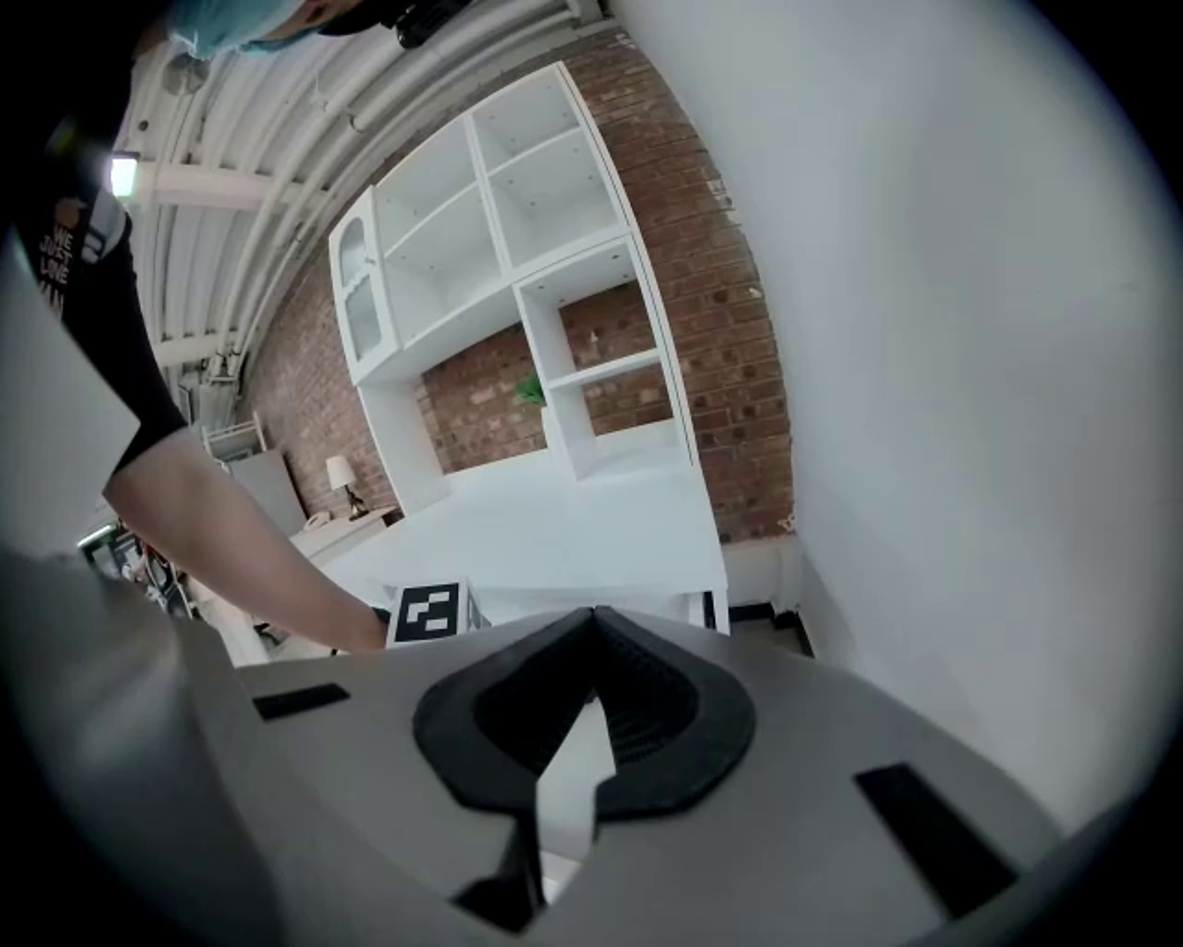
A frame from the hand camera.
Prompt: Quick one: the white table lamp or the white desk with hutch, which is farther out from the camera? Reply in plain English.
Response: The white table lamp lies farther out.

